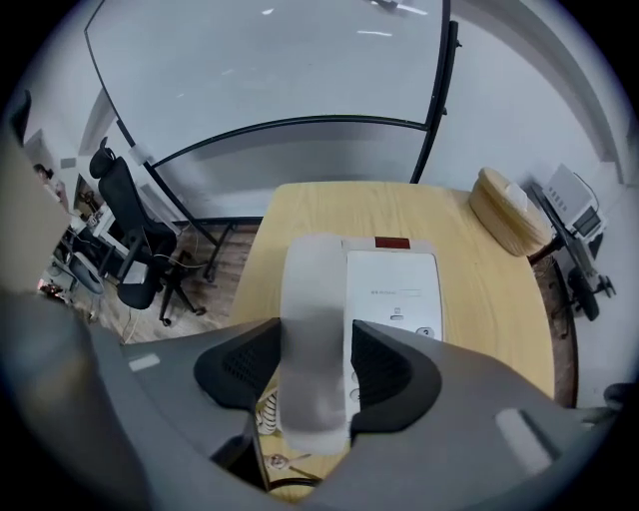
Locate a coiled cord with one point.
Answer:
(268, 410)

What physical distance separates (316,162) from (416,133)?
54.6 cm

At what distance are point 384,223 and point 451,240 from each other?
0.448 ft

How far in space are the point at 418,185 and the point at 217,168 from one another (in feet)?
3.700

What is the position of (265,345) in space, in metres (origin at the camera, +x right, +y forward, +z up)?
(-0.032, 0.075, -0.054)

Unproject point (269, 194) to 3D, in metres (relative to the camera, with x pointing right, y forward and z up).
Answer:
(-0.363, 0.992, 0.407)

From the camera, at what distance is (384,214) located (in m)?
0.277

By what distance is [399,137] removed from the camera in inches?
22.78

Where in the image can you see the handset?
(312, 330)

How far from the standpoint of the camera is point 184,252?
1.168m

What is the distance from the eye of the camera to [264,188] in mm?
951

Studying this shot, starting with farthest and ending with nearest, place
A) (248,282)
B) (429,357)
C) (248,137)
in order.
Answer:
1. (248,137)
2. (248,282)
3. (429,357)

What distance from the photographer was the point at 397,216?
0.272 m

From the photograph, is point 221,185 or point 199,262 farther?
point 199,262

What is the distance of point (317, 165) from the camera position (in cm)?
78.0

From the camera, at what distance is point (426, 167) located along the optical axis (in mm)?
647

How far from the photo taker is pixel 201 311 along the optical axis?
96.2cm

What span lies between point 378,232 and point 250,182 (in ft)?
3.205

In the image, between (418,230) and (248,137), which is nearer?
(418,230)
